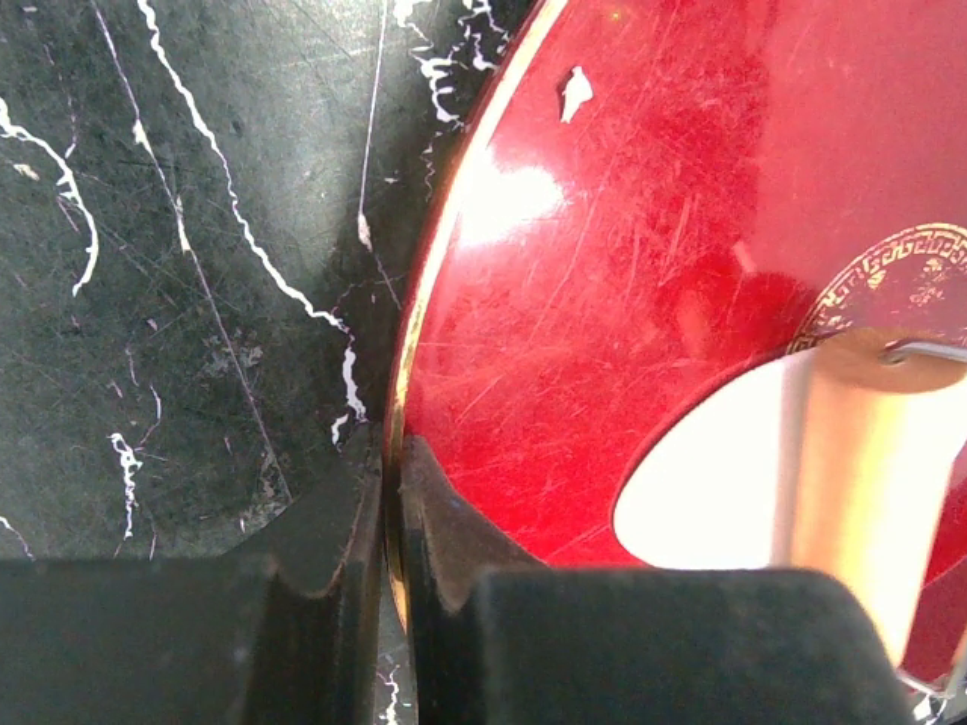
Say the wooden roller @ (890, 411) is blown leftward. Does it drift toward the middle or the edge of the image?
the middle
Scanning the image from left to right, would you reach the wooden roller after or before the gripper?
after
